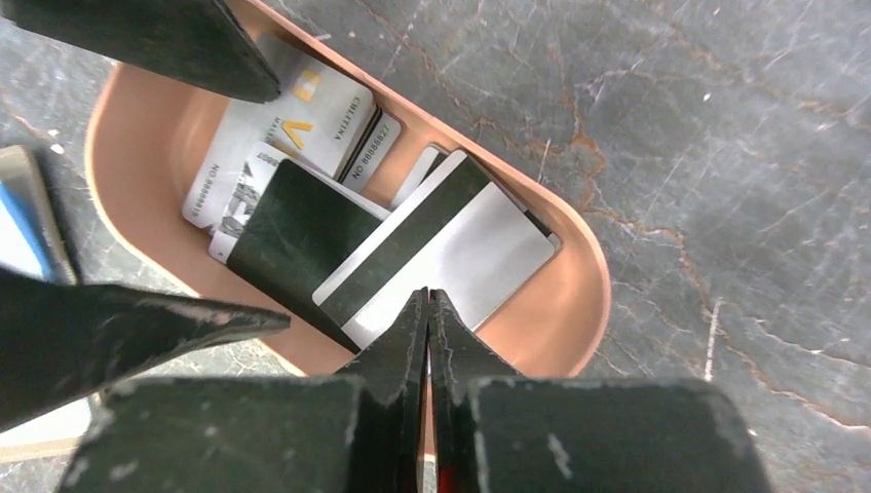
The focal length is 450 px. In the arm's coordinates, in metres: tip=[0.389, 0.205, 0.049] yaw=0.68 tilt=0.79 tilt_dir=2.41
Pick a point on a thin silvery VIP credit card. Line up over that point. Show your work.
Thin silvery VIP credit card: at (312, 123)
Spot straight below the gripper: (444, 277)
Error right in the picture ≈ -0.050 m
Error up in the picture ≈ 0.064 m
Picture right, in the arm's axes = (cos(yaw), sin(yaw)) = (cos(0.68), sin(0.68)) = (0.778, 0.629)
Picture up, in the arm's axes = (-sin(yaw), cos(yaw)) = (-0.629, 0.778)
Move = error right × picture right + error up × picture up = -0.050 × (0.778, 0.629) + 0.064 × (-0.629, 0.778) = (-0.079, 0.018) m
Target = tip + move = (0.389, 0.205) + (-0.079, 0.018) = (0.310, 0.223) m
Distance to move = √((-0.079)² + 0.018²) = 0.081 m
Lined up before moving (within 0.02 m)? 0.081 ≥ 0.02, so no
